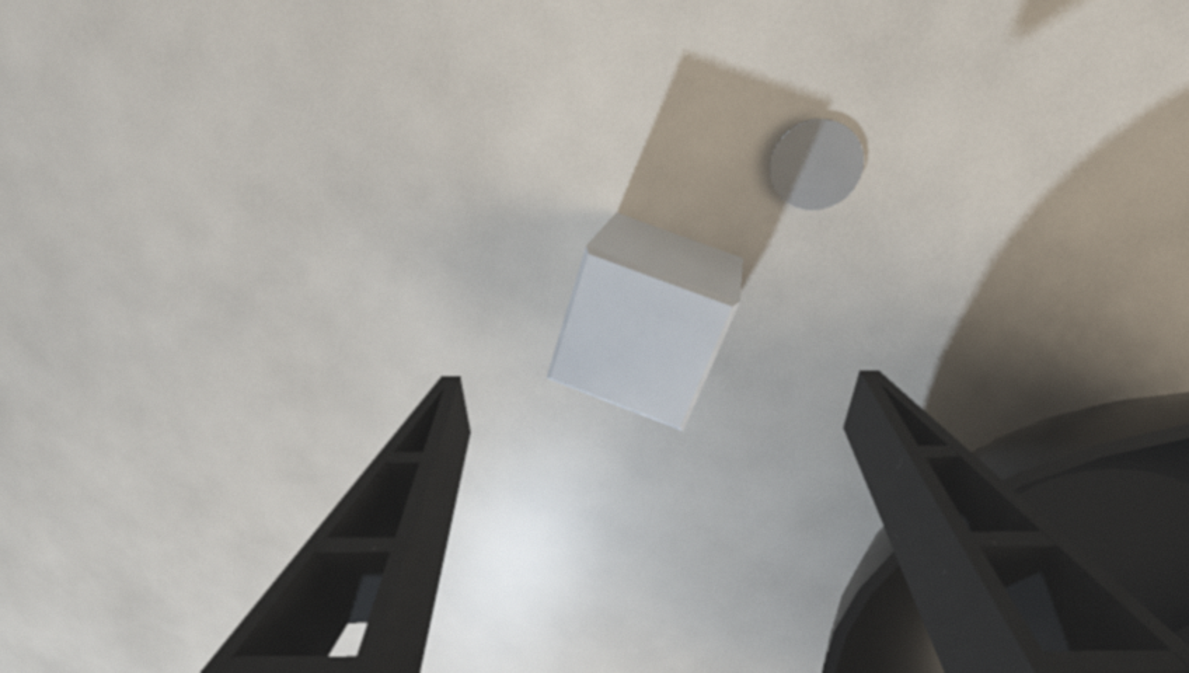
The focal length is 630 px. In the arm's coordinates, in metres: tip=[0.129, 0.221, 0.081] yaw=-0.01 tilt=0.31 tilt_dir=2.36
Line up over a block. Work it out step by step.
Block: at (647, 318)
Spot straight below the gripper: (677, 332)
Offset right in the picture ≈ -0.007 m
Offset up in the picture ≈ 0.003 m
Picture right, in the arm's axes = (cos(yaw), sin(yaw)) = (cos(-0.01), sin(-0.01)) = (1.000, -0.010)
Picture up, in the arm's axes = (-sin(yaw), cos(yaw)) = (0.010, 1.000)
Move = offset right * picture right + offset up * picture up = -0.007 * (1.000, -0.010) + 0.003 * (0.010, 1.000) = (-0.007, 0.003) m
Goal = tip + move = (0.129, 0.221) + (-0.007, 0.003) = (0.122, 0.224) m
Length of the move = sqrt((-0.007)^2 + 0.003^2) = 0.008 m
Lined up to begin with (within 0.02 m)? 0.008 < 0.02, so yes
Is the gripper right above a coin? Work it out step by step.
Coin: at (816, 164)
Spot straight below the gripper: (677, 332)
Offset right in the picture ≈ 0.031 m
Offset up in the picture ≈ 0.034 m
Picture right, in the arm's axes = (cos(yaw), sin(yaw)) = (cos(-0.01), sin(-0.01)) = (1.000, -0.010)
Picture up, in the arm's axes = (-sin(yaw), cos(yaw)) = (0.010, 1.000)
Move = offset right * picture right + offset up * picture up = 0.031 * (1.000, -0.010) + 0.034 * (0.010, 1.000) = (0.031, 0.034) m
Goal = tip + move = (0.129, 0.221) + (0.031, 0.034) = (0.160, 0.255) m
Length of the move = sqrt(0.031^2 + 0.034^2) = 0.046 m
Lined up (within 0.02 m)? 0.046 >= 0.02, so no
